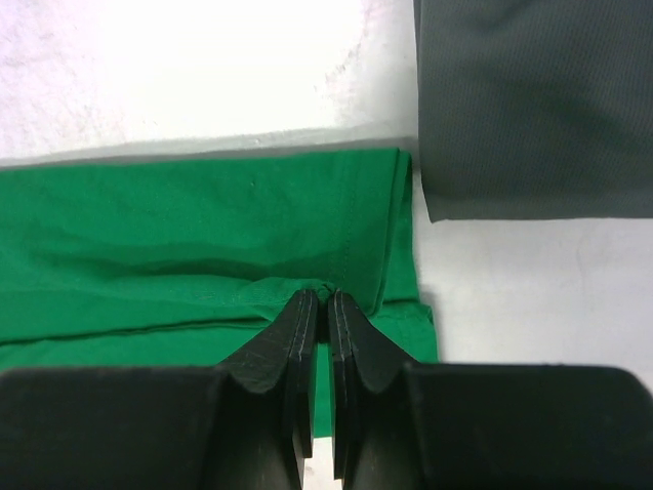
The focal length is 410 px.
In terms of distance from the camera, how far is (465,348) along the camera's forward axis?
0.24 metres

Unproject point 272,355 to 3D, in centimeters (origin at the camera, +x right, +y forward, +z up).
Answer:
(-1.1, 8.5, -2.3)

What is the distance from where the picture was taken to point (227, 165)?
0.20m

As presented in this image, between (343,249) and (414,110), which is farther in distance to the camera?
(343,249)

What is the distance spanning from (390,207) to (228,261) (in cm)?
9.6

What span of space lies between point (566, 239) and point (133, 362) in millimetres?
280

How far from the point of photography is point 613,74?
0.406 ft

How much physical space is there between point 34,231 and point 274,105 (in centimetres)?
16.9

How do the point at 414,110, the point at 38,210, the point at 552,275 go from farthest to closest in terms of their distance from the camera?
the point at 38,210
the point at 552,275
the point at 414,110

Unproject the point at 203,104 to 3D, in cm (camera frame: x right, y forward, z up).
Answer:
(-5.6, 18.4, 6.5)

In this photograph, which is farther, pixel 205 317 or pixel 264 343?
pixel 205 317

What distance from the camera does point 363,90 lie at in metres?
0.17

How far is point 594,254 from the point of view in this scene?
0.19 metres

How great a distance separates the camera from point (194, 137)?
0.19m

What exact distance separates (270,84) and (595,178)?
134mm

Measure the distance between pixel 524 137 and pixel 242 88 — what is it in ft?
0.38

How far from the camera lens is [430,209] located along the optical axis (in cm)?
18.3

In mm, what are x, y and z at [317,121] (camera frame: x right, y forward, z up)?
(-4, 180, 55)

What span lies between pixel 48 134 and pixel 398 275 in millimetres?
195

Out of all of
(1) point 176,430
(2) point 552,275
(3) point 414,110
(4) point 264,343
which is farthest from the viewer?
(2) point 552,275

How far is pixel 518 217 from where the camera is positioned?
17.0cm

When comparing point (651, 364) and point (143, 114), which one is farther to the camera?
point (651, 364)

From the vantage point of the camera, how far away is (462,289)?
0.22 meters
